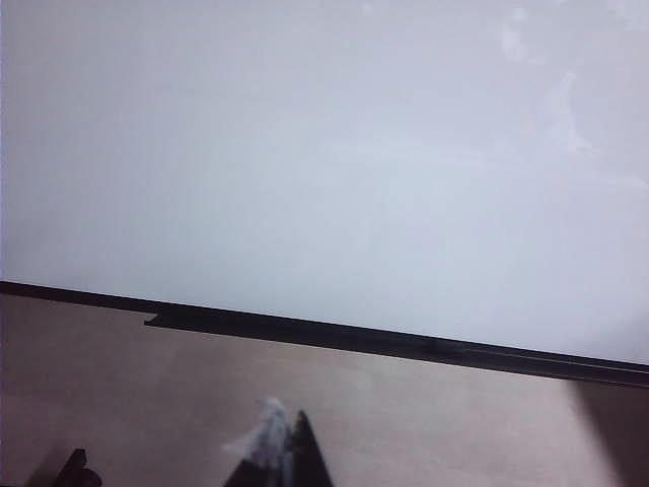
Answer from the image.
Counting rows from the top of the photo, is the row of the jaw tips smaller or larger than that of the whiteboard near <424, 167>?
larger
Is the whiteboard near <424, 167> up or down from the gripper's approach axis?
down
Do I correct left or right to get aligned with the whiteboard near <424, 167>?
right
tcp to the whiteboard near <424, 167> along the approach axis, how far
13.9 in
